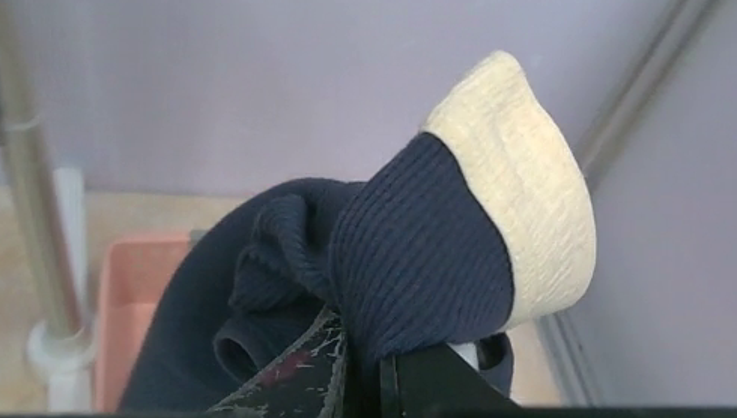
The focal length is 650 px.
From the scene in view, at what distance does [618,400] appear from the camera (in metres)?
0.656

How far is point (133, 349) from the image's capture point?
538mm

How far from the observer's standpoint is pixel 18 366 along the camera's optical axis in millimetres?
513

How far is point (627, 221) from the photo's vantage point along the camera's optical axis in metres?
0.655

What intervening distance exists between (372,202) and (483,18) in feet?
1.592

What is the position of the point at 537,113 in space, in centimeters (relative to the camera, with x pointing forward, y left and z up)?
(14.1, -3.7, 2.1)

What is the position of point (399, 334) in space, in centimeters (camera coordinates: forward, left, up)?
(10.2, -0.5, -2.0)

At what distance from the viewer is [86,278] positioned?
0.572 meters

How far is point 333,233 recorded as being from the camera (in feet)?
0.390

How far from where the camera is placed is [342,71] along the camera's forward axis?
585 mm

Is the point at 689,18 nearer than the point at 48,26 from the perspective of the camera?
No

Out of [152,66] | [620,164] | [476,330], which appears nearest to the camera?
[476,330]

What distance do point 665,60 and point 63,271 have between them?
0.533 m

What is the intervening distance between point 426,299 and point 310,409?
0.127ft

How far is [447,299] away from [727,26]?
1.788ft

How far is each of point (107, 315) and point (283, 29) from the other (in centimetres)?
26.3

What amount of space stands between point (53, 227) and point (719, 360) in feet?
1.696

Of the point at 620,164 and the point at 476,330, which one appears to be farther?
the point at 620,164

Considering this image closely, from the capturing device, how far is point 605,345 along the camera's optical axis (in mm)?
681

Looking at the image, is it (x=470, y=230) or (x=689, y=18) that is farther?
(x=689, y=18)

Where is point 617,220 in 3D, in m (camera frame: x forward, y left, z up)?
(0.669, -0.261, -0.012)

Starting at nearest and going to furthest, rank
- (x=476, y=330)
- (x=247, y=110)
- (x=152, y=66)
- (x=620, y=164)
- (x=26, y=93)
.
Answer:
(x=476, y=330), (x=26, y=93), (x=152, y=66), (x=247, y=110), (x=620, y=164)

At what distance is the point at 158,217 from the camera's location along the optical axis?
64.0cm
